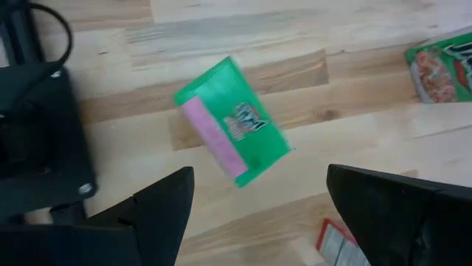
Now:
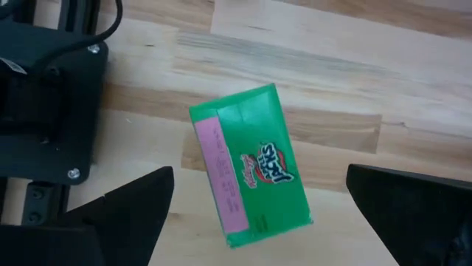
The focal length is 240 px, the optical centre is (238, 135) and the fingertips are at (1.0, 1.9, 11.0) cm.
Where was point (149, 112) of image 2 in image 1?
[129, 114]
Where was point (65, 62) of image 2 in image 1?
[31, 94]
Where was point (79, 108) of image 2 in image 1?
[65, 132]
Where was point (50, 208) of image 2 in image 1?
[76, 221]
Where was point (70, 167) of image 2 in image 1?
[78, 184]
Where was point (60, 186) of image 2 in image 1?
[77, 202]
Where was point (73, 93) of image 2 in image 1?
[52, 120]
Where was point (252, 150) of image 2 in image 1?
[231, 112]
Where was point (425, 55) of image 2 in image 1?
out of view
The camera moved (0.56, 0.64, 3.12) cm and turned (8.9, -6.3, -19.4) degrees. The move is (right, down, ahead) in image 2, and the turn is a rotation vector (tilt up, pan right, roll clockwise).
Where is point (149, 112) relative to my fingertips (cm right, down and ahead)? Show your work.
In image 1: (129, 114)
Lens distortion: small
Corrected for the turn = (129, 114) rotated by (-8.9, 6.3, 19.4) degrees = (166, 122)
Shift in x = 166 − 149 = 17 px
Pixels from centre = 166 − 238 = -72 px
Depth = (focal length × move right − pixels from centre × move ahead) ÷ shift = (240 × 0.56 − (-72) × 3.12) ÷ 17 = (134.4 − (-224.64)) ÷ 17 = 359.04 ÷ 17 = 21.1 cm
Right of the camera = (x − centre x) × depth ÷ focal length = (149 − 238) × 21.1 ÷ 240 = -7.8 cm
Down from the camera = (y − centre y) × depth ÷ focal length = (112 − 135) × 21.1 ÷ 240 = -2.0 cm
Offset = (right, down, depth) − fingertips = (-7.8, -2.0, 21.1) − (1.0, 1.9, 11.0) = (-8.8, -3.9, 10.1) cm
Between the fingers? no
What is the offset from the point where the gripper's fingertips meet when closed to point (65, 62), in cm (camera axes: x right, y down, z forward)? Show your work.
In image 1: (31, 94)
Lens distortion: small
Corrected for the turn = (31, 94) rotated by (-8.9, 6.3, 19.4) degrees = (95, 78)
Shift in x = 95 − 65 = 30 px
Pixels from centre = 95 − 238 = -143 px
Depth = (focal length × move right − pixels from centre × move ahead) ÷ shift = (240 × 0.56 − (-143) × 3.12) ÷ 30 = (134.4 − (-446.16)) ÷ 30 = 580.56 ÷ 30 = 19.4 cm
Right of the camera ≈ -14.2 cm
Down from the camera ≈ -5.9 cm
Offset = (right, down, depth) − fingertips = (-14.2, -5.9, 19.4) − (1.0, 1.9, 11.0) = (-15.2, -7.8, 8.4) cm
Between the fingers? no
